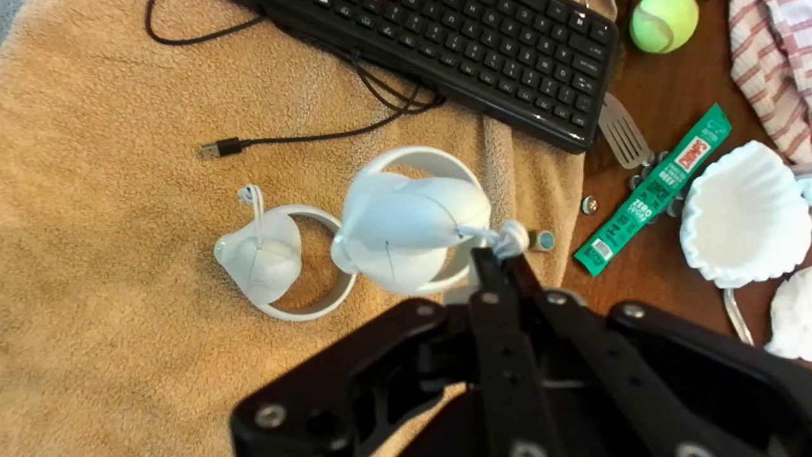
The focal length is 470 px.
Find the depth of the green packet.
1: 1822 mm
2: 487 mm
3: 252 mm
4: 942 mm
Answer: 2: 487 mm
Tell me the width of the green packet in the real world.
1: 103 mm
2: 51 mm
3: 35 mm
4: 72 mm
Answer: 3: 35 mm
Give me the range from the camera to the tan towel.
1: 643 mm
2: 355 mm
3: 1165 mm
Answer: 2: 355 mm
